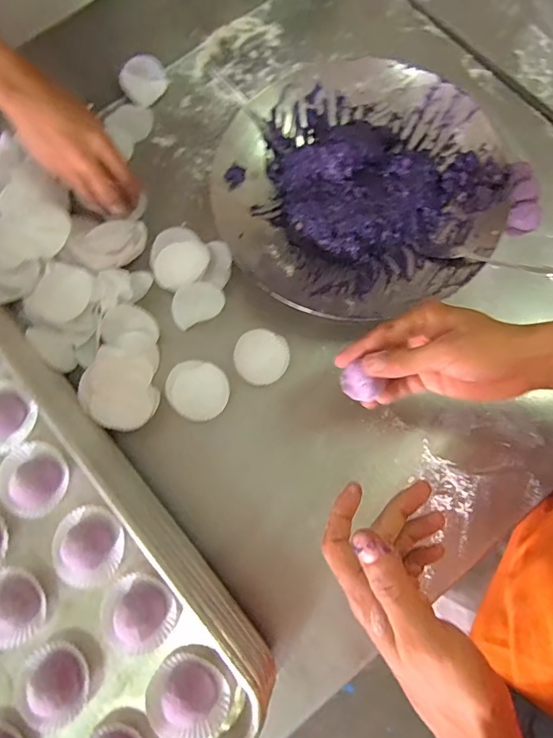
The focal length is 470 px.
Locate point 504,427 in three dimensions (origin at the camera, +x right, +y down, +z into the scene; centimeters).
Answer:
(24.3, 6.2, 49.6)

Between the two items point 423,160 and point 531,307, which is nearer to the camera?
point 423,160

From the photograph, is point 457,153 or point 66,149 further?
point 457,153

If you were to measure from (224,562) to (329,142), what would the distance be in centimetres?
45.6

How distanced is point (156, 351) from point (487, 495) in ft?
1.264

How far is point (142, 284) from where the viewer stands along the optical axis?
0.534 m

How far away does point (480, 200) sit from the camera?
50.8 centimetres

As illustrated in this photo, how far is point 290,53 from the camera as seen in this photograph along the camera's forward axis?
63.1 centimetres

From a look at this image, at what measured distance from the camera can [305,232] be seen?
51.5 cm

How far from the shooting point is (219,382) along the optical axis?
503mm

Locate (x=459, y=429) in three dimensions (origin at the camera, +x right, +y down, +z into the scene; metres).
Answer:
(0.194, 0.064, 0.496)

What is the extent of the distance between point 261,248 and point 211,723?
0.430 metres

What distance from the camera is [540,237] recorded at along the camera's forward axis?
0.553 meters

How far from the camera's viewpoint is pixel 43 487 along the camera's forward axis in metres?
0.393

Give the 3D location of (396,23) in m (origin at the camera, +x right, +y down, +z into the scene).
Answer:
(0.163, -0.471, 0.637)

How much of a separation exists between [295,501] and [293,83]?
0.474m

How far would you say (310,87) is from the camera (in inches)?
21.75

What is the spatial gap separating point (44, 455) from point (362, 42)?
65.5 centimetres

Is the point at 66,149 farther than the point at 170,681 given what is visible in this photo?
Yes

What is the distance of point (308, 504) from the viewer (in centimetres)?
50.0

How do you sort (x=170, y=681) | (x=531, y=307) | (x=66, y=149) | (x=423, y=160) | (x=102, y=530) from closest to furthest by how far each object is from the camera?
1. (x=170, y=681)
2. (x=102, y=530)
3. (x=66, y=149)
4. (x=423, y=160)
5. (x=531, y=307)

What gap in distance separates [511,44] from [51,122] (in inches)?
22.71

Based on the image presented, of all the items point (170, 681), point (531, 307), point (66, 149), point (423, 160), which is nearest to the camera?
point (170, 681)
